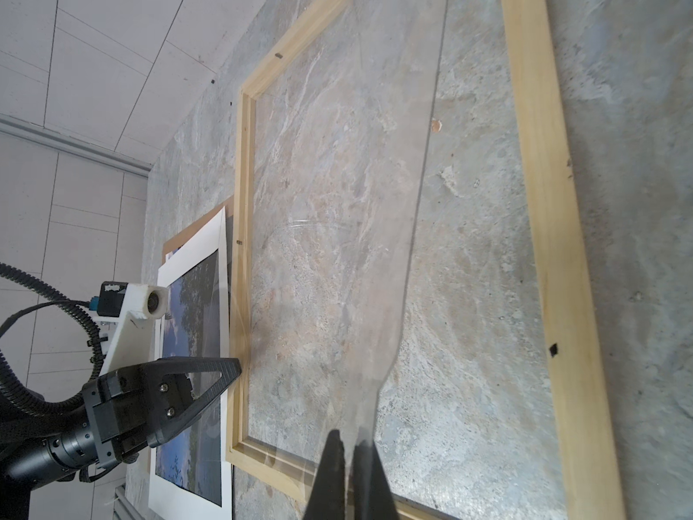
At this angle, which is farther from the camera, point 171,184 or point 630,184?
point 171,184

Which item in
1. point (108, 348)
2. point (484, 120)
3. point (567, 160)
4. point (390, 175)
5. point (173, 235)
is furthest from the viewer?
point (173, 235)

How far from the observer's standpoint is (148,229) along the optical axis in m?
0.732

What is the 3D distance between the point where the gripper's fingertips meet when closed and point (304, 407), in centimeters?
19.2

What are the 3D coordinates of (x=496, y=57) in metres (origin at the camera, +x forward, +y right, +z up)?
(0.189, 0.094, 0.118)

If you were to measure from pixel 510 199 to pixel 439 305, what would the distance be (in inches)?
2.86

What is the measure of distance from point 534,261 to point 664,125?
2.90 inches

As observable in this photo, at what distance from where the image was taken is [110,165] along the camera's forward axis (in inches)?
30.83

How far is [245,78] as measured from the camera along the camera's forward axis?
1.479 ft

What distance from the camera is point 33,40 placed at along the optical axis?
514 mm

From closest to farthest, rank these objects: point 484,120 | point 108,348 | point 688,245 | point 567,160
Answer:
point 688,245, point 567,160, point 484,120, point 108,348

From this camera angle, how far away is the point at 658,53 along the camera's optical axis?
13.6 cm

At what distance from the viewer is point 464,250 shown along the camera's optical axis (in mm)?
183

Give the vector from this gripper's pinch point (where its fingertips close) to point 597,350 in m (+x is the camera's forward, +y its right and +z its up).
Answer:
(0.034, 0.111, 0.019)

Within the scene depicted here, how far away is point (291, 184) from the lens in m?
0.328

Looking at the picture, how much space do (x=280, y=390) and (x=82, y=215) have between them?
0.753 meters

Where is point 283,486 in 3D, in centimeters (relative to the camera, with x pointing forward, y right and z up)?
(26.4, -6.0, -20.1)

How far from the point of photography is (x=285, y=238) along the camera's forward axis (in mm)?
323

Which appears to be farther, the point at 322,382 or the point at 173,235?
the point at 173,235

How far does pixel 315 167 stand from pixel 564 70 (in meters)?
0.207

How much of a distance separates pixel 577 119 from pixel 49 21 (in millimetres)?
722

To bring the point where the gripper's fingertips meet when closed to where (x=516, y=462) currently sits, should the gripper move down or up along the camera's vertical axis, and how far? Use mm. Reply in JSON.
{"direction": "down", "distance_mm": 44}

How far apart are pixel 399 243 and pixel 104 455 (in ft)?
0.939

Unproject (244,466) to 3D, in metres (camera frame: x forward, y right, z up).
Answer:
(0.291, -0.105, -0.201)

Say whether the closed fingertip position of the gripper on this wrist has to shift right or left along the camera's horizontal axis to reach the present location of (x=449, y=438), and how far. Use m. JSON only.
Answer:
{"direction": "right", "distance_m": 0.062}

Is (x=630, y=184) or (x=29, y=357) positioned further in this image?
(x=29, y=357)

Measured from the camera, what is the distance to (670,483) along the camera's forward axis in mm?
109
